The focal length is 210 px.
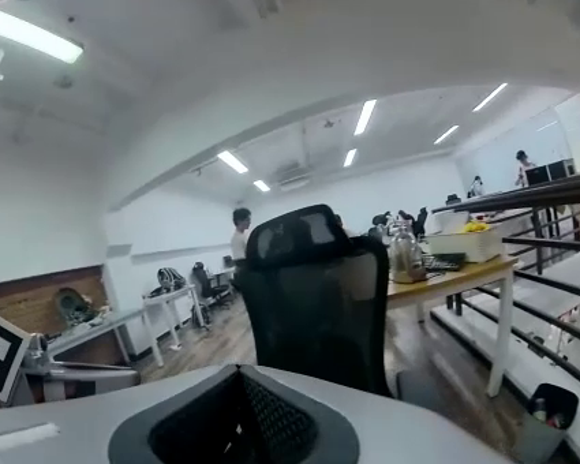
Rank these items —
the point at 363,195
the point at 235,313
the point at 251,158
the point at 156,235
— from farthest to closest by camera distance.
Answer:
the point at 363,195
the point at 251,158
the point at 235,313
the point at 156,235

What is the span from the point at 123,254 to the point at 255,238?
2676mm

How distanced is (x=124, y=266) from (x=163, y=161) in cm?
157.2

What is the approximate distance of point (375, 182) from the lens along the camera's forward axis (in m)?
5.734

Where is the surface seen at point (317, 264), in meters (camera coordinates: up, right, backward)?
(-0.101, 0.088, -0.663)

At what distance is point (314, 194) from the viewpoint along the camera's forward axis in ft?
19.615

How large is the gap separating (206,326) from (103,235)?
2.144m

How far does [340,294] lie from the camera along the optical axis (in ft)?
2.036

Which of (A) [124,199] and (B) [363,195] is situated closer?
(A) [124,199]

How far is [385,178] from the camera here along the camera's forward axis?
5.696 m

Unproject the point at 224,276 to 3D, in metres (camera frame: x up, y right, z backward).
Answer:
(-1.069, -1.567, -4.728)

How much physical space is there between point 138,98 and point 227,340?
3.343 m

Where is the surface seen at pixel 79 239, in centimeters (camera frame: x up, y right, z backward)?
(-0.3, -252.7, -171.5)

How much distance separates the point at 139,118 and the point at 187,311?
10.630 feet

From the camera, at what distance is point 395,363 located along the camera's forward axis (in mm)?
1321

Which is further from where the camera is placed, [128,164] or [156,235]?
[156,235]

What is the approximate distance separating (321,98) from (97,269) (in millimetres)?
3250

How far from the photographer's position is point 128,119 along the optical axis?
200.4 centimetres

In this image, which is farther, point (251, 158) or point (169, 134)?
point (251, 158)

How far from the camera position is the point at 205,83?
1874 mm

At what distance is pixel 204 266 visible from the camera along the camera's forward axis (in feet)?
14.403

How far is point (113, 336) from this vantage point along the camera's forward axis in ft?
6.066

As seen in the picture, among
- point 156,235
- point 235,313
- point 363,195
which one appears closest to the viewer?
point 156,235
